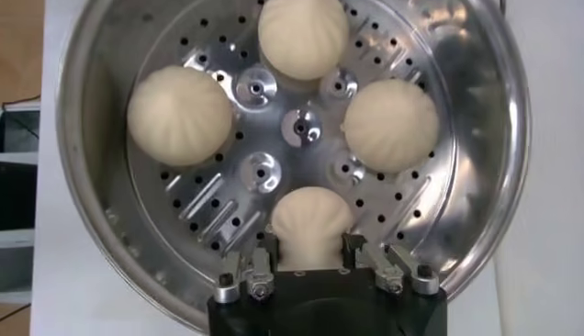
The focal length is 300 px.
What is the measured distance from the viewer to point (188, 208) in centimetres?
24.4

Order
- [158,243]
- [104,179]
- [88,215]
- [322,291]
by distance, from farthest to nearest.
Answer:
[158,243]
[104,179]
[88,215]
[322,291]

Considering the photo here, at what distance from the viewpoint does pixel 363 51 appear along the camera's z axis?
0.899ft

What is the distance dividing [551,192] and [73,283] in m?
0.65

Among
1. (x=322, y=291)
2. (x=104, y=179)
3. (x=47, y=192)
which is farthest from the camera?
(x=47, y=192)

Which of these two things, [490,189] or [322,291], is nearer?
[322,291]

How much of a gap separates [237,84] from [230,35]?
4.5cm

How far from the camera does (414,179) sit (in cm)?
26.1

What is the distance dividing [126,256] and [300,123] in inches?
6.39

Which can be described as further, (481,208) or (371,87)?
(371,87)

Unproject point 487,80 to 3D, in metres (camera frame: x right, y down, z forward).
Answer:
(0.143, -0.064, 0.220)

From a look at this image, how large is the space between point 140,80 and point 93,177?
3.93 inches

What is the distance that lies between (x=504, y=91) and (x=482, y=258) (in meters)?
0.12

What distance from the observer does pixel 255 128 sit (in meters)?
0.26

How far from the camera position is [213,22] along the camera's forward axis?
26.6cm

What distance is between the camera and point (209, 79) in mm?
231

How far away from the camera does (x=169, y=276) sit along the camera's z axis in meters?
0.20

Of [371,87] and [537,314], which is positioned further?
[537,314]

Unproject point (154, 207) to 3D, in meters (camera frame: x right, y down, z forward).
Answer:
(-0.107, 0.031, 0.236)

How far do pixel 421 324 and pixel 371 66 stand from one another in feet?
0.71

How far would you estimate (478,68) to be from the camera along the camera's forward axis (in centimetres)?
22.4

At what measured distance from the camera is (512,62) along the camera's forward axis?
0.21m

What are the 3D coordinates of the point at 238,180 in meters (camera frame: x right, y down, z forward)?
(-0.044, 0.010, 0.250)
